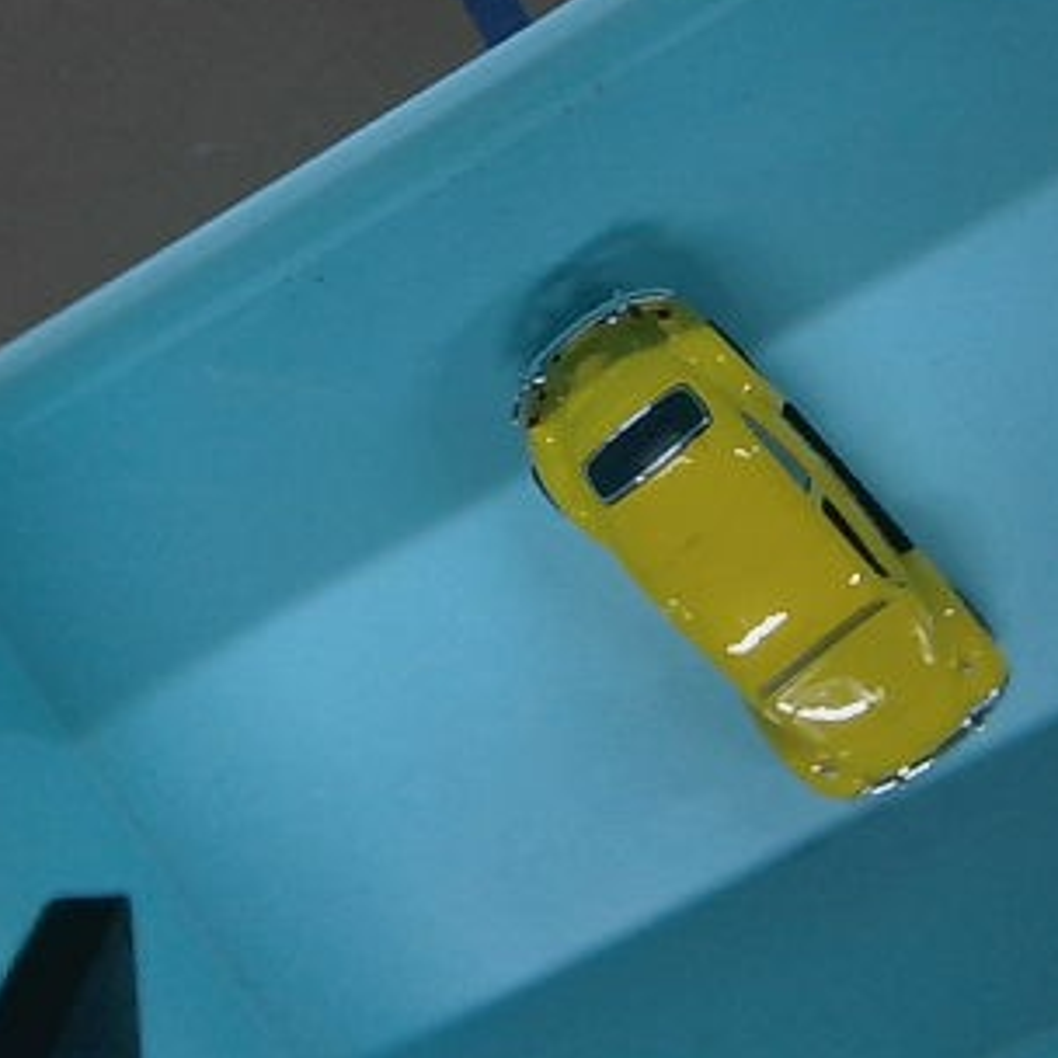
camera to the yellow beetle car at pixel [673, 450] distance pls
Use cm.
Roughly 28.5 centimeters
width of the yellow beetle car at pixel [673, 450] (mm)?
Roughly 42 millimeters
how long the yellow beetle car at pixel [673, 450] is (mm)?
Roughly 104 millimeters
